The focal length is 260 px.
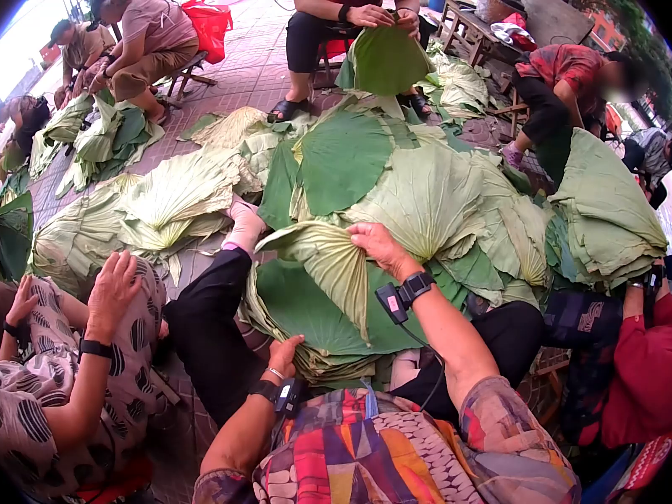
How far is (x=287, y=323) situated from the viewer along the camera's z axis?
59.9 cm

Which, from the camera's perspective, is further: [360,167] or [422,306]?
[360,167]

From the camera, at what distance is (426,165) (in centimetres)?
71.0

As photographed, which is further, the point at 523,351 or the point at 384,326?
the point at 384,326

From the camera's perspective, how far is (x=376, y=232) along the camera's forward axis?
1.465 ft

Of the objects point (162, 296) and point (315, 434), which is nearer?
point (315, 434)

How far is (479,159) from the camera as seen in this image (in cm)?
77.5

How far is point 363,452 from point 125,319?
17.80 inches

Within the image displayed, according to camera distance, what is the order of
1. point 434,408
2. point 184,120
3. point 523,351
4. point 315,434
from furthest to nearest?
point 184,120 → point 434,408 → point 523,351 → point 315,434

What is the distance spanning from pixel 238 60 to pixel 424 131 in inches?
48.85

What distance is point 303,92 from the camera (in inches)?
36.42

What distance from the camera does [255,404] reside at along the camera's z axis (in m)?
0.35

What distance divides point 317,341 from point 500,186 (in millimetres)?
779

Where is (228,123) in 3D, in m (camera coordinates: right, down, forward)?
(-0.460, -0.557, 0.945)

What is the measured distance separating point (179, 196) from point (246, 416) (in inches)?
28.82

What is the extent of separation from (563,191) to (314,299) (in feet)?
2.35

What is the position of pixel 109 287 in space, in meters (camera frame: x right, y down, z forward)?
(-0.398, 0.064, 0.320)

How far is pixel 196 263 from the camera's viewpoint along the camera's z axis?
749mm

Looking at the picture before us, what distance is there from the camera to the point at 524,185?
872 mm

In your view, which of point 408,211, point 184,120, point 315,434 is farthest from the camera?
point 184,120

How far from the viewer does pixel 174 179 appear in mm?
788

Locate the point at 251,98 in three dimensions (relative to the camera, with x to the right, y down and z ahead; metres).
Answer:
(-0.408, -0.746, 1.043)

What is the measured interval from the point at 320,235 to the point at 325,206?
27.0 centimetres
